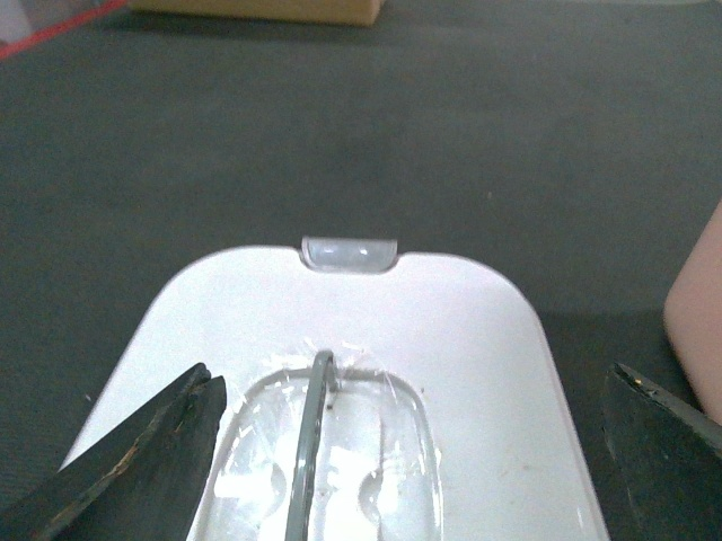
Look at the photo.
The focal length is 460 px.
Comparing point column 41, row 333 with point column 133, row 505, the object at greater depth is point column 41, row 333.
Measured point to point, point column 41, row 333 and point column 133, row 505 are 24.9cm apart.
Checking point column 359, row 325 against point column 420, row 215, the farther from the camera turns out to be point column 420, row 215.
From the camera's viewpoint, the farther of point column 636, row 296 and point column 71, row 157 is point column 71, row 157.
Point column 411, row 422 has a depth from the camera of 21.4cm.
The distance of point column 420, row 215 from point column 359, row 325 is about 13.8cm.
